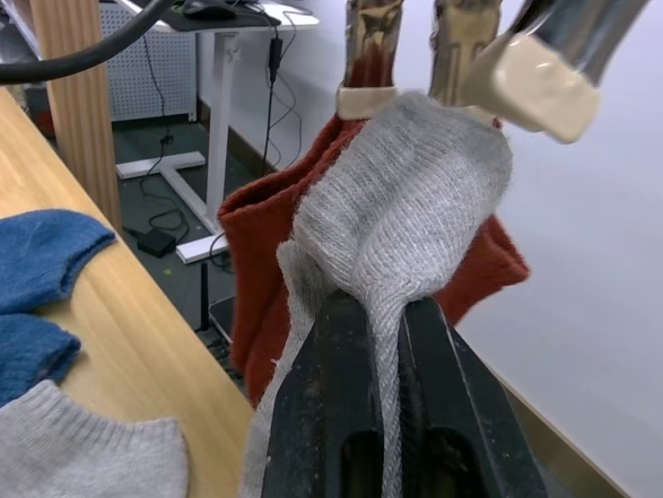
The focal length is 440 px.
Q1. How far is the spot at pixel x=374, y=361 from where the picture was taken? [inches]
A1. It's roughly 2.6 inches from the lens.

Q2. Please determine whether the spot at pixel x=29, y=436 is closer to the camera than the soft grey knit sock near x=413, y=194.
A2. No

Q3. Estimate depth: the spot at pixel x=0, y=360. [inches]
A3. The camera is 9.3 inches from the spot at pixel x=0, y=360.

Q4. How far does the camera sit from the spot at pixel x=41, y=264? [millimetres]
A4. Depth: 286 millimetres.

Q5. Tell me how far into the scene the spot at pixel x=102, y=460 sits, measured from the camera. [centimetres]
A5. Estimated at 21.4 centimetres.

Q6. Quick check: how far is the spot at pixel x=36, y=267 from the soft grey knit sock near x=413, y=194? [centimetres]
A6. approx 29.1 centimetres

